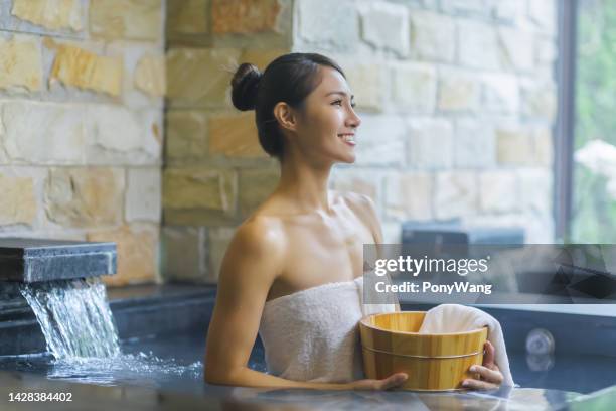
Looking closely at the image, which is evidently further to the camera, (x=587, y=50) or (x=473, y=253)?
(x=587, y=50)

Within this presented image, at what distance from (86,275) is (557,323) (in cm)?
141

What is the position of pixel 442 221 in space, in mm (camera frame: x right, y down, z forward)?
(612, 71, 7036)

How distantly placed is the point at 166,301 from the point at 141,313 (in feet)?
0.61

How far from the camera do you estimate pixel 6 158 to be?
206 inches

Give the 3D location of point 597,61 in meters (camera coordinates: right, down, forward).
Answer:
(1.53, -0.76, 8.15)

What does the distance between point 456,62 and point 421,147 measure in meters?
0.54

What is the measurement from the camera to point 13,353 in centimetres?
452

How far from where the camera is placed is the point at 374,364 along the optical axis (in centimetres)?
350

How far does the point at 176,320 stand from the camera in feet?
18.2

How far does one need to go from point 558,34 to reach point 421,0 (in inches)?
69.1

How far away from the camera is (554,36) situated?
8.18m

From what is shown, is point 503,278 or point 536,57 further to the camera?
point 536,57

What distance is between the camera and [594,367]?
14.3 feet

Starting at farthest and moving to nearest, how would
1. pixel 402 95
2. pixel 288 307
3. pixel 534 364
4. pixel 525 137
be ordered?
pixel 525 137, pixel 402 95, pixel 534 364, pixel 288 307

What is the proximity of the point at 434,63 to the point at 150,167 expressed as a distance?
58.5 inches

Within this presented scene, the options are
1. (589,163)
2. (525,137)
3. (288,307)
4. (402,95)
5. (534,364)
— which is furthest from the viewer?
(525,137)

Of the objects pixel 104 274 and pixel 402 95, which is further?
pixel 402 95

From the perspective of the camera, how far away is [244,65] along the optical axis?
3966 mm

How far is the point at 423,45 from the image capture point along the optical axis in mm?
6737

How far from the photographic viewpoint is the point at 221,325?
356cm

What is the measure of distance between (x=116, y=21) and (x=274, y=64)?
6.78 feet

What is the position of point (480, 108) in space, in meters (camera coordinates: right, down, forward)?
(0.82, -0.46, 7.32)
